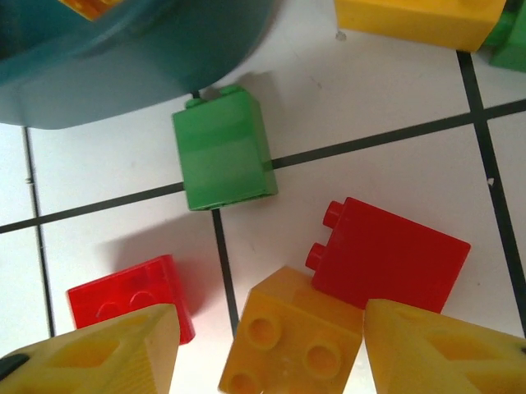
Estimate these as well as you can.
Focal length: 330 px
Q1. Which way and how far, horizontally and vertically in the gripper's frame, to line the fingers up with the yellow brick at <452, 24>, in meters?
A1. Move the gripper 0.055 m right and 0.077 m up.

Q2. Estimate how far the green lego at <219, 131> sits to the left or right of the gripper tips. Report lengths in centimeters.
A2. For the green lego at <219, 131>: 1.8 cm left.

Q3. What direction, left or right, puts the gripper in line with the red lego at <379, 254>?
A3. It's right for the red lego at <379, 254>.

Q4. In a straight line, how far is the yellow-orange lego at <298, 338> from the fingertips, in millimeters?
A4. Estimated at 11 mm.

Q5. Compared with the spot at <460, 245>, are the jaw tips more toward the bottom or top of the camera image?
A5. The jaw tips are closer to the bottom edge than the spot at <460, 245>.

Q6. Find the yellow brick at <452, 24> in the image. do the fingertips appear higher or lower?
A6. In the image, the fingertips appear lower than the yellow brick at <452, 24>.

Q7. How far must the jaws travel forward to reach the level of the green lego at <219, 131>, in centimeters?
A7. 4.8 cm.

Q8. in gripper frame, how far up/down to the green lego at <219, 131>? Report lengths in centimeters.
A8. For the arm to point straight at the green lego at <219, 131>, its up/down shift in the end effector's frame is 4.2 cm up.

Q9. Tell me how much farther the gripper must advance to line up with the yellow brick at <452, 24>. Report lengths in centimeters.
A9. Roughly 4.3 cm ahead of the tips.

